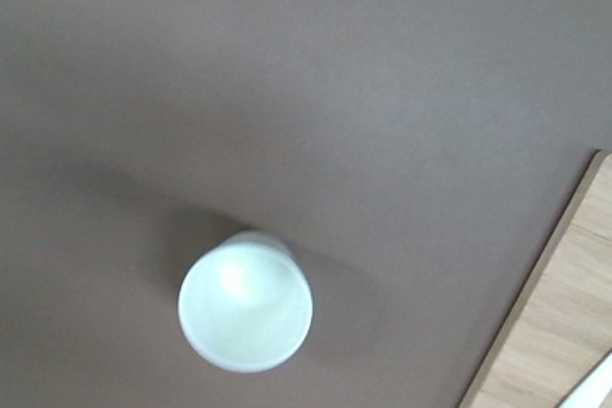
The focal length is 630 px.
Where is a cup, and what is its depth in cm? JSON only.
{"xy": [243, 298], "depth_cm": 43.9}
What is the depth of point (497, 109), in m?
0.411
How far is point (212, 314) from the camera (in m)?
0.400
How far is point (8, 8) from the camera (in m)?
0.405
